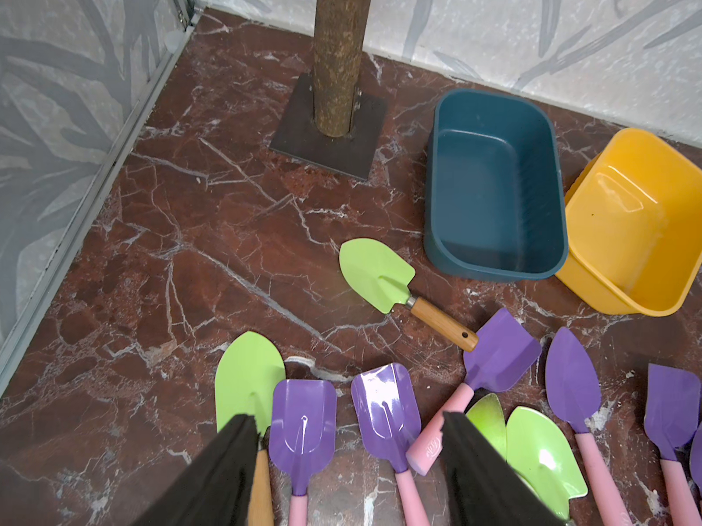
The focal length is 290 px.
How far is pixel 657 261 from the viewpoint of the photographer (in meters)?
0.414

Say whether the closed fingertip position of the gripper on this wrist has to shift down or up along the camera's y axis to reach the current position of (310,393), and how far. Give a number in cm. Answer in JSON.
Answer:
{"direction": "down", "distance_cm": 8.0}

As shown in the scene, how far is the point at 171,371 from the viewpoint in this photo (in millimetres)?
320

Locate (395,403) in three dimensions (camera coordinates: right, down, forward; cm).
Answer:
(4.8, 14.3, 32.3)

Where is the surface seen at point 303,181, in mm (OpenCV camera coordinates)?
(-66, -105, 407)

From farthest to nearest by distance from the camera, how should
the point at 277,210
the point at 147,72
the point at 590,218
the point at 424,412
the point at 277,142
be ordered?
1. the point at 147,72
2. the point at 590,218
3. the point at 277,142
4. the point at 277,210
5. the point at 424,412

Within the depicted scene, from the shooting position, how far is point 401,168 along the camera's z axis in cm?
43.3

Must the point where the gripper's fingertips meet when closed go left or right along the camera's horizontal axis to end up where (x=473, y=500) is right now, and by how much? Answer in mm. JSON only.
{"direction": "right", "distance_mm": 32}

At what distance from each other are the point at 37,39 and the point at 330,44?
0.321 meters

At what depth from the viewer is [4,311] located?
34.1 cm

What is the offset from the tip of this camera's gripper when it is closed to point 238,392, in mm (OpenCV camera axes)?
(-120, 81, 221)

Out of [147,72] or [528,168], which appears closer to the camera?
[528,168]

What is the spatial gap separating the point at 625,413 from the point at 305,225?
0.459 metres

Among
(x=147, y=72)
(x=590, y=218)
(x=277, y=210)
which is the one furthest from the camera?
(x=147, y=72)

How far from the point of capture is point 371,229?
15.71 inches

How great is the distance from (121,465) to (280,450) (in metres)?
0.156

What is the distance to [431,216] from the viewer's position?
1.126 feet

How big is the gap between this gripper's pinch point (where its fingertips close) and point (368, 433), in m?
0.251

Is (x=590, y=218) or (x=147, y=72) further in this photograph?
(x=147, y=72)

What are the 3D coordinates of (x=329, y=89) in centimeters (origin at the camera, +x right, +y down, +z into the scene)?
(-2.6, -19.7, 35.6)

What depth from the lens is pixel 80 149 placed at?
391 millimetres

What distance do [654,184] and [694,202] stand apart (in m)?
0.050

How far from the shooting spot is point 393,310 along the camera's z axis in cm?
37.1

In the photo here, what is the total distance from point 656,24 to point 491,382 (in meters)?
0.525

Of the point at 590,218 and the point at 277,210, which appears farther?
the point at 590,218

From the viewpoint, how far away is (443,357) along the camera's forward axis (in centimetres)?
36.2

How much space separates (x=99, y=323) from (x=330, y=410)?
27.1 centimetres
